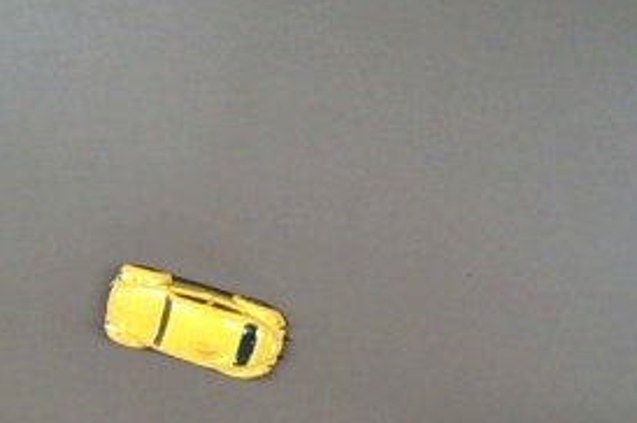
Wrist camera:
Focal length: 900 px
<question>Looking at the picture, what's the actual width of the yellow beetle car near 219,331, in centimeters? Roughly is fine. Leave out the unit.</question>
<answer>4</answer>
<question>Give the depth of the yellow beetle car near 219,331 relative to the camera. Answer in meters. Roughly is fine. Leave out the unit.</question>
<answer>0.52</answer>
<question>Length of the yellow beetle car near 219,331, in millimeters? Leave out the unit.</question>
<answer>106</answer>
